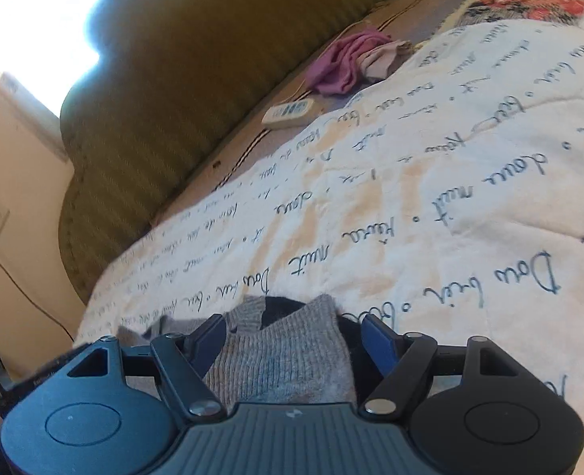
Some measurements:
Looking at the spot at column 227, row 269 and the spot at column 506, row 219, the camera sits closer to the spot at column 506, row 219.
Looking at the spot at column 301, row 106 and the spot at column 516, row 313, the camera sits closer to the spot at column 516, row 313.
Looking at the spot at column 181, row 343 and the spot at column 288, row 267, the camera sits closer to the spot at column 181, row 343.
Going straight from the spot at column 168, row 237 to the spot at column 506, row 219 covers 52 cm.
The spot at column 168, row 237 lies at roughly 52 cm from the camera.
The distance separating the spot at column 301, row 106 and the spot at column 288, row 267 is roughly 46 cm.
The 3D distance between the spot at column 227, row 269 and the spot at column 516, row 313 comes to 27 cm.
